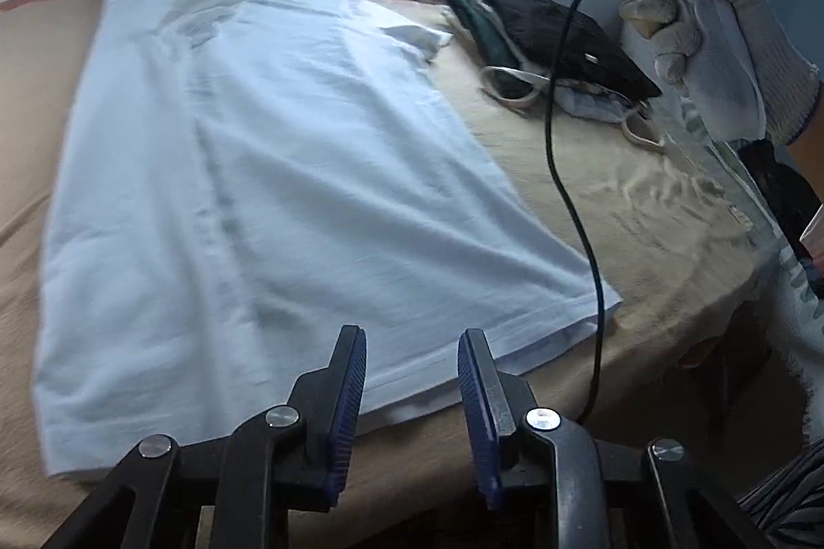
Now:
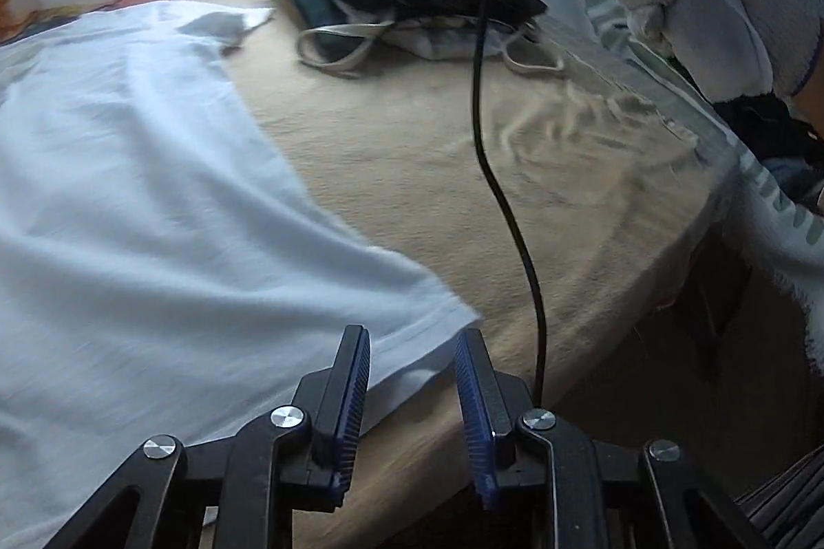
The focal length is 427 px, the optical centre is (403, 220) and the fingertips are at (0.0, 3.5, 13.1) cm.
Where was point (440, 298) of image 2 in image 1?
[600, 283]
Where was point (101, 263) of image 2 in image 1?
[376, 201]
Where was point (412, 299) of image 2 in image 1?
[583, 280]
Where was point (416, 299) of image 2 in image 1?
[585, 281]
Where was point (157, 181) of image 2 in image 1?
[410, 154]
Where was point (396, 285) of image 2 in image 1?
[574, 270]
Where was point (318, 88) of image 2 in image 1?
[500, 116]
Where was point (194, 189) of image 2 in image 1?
[443, 168]
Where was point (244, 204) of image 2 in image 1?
[482, 189]
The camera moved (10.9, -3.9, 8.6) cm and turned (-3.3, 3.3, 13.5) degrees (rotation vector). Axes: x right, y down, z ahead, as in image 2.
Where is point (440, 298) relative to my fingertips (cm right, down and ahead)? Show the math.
In image 1: (600, 283)
Lens distortion: too large to triangulate
Depth by eye ≈ 19.1 cm
Right of the camera = (x - centre x) * depth / focal length = (440 - 403) * 19.1 / 427 = 1.7 cm
Down from the camera = (y - centre y) * depth / focal length = (298 - 220) * 19.1 / 427 = 3.5 cm
Offset = (right, down, depth) - fingertips = (1.7, 3.5, 19.1) - (0.0, 3.5, 13.1) = (1.7, 0.0, 6.0) cm
Is that point where the fingertips would close? no
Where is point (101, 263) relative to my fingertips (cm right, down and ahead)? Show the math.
In image 1: (376, 201)
Lens distortion: too large to triangulate
Depth by eye ≈ 16.9 cm
Right of the camera ≈ -14.7 cm
Down from the camera ≈ 2.1 cm
Offset = (right, down, depth) - fingertips = (-14.7, 2.1, 16.9) - (0.0, 3.5, 13.1) = (-14.7, -1.4, 3.8) cm
Is that point where the fingertips would close? no
